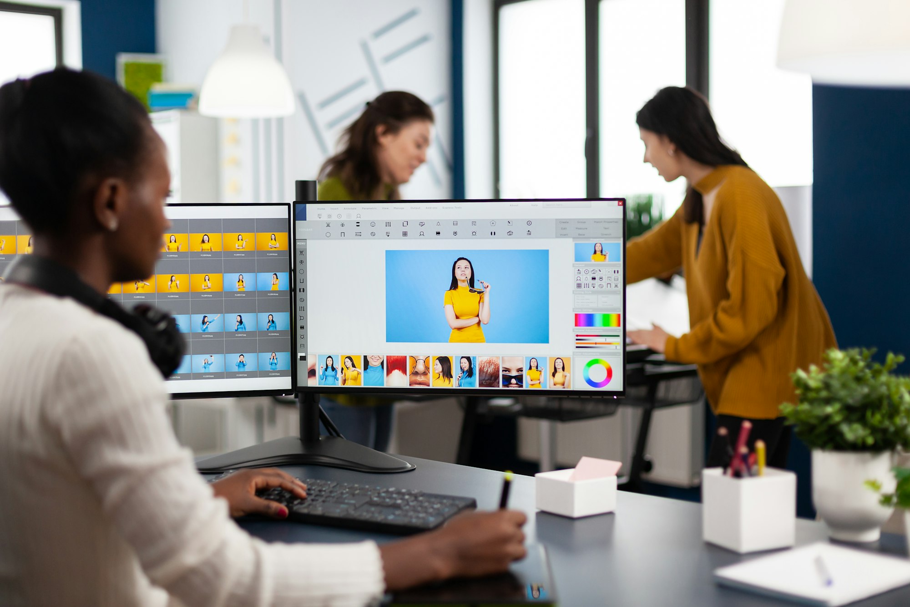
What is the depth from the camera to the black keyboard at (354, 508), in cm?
119.9
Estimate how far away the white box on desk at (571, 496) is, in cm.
124.0
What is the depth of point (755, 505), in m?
1.06
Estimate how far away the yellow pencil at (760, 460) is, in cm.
106.5
